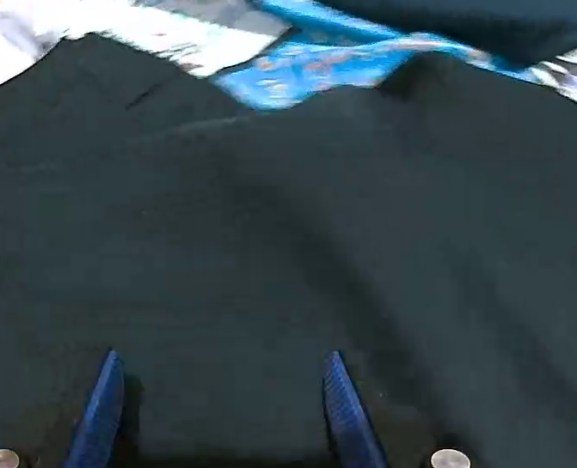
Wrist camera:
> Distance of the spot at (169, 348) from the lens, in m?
0.146 m
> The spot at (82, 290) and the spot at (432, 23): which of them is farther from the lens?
the spot at (432, 23)
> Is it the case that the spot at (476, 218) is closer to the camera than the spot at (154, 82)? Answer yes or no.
yes
